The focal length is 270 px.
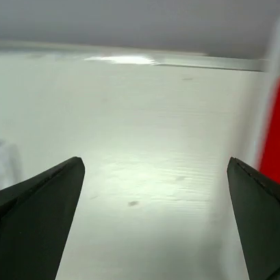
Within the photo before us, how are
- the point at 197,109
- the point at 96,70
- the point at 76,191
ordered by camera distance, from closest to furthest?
the point at 76,191, the point at 197,109, the point at 96,70

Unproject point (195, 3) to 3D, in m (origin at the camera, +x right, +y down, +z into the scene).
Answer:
(0.073, -0.179, 0.341)

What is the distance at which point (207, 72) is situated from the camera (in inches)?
16.33

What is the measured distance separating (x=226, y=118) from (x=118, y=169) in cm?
17.6

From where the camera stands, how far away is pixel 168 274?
13.74 inches

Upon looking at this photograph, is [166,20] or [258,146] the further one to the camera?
[166,20]

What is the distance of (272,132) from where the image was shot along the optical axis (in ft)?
0.996

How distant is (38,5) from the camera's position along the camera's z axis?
38.8 centimetres

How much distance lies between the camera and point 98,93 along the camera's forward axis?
16.63 inches

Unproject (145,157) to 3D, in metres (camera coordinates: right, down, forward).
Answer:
(0.009, 0.025, 0.391)

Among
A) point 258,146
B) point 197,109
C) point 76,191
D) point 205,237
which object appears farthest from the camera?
point 197,109

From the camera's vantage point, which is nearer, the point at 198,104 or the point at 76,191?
the point at 76,191

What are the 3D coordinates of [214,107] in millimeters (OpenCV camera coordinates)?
(114, -50, 399)

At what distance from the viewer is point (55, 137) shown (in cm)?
41.1

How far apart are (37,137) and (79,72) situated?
0.120 metres

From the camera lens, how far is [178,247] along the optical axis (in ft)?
1.168

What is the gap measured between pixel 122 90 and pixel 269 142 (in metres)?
0.228

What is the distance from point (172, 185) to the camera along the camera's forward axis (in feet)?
1.236

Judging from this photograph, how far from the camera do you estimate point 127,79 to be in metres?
0.424

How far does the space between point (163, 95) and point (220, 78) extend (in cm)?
9.3

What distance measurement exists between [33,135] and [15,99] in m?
0.068

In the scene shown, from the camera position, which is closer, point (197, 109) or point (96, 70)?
point (197, 109)

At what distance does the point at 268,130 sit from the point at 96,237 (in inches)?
10.34
